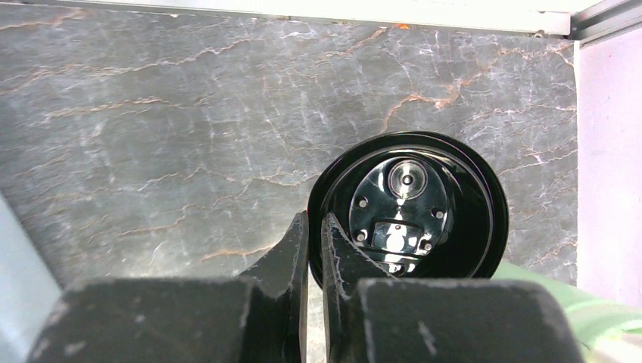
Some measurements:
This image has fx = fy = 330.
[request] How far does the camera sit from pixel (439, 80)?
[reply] about 0.285 m
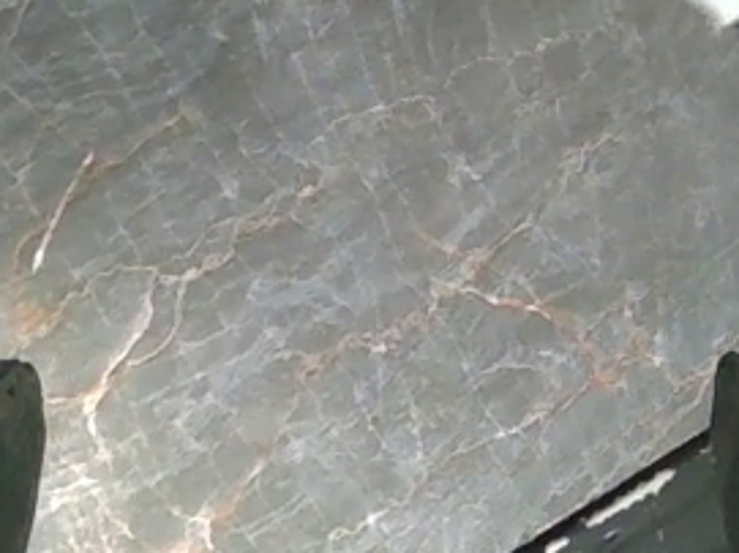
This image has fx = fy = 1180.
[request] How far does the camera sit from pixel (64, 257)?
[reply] about 0.302 m
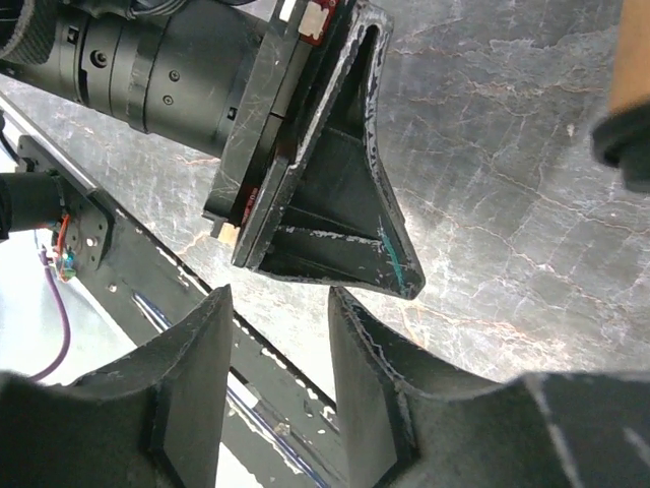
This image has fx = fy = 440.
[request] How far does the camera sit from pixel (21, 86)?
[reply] about 0.491 m
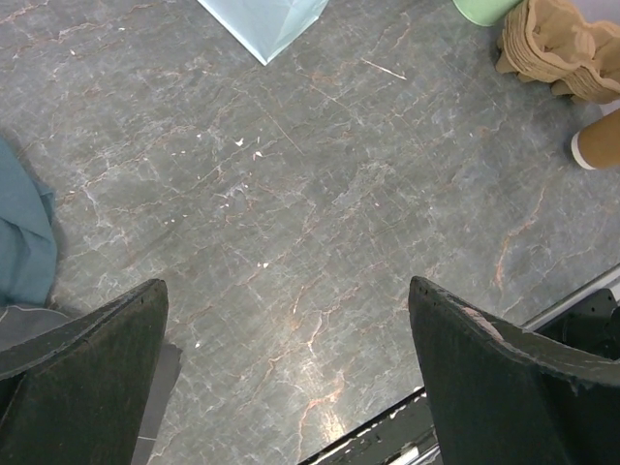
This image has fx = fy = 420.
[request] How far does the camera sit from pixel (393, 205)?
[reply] about 0.535 m
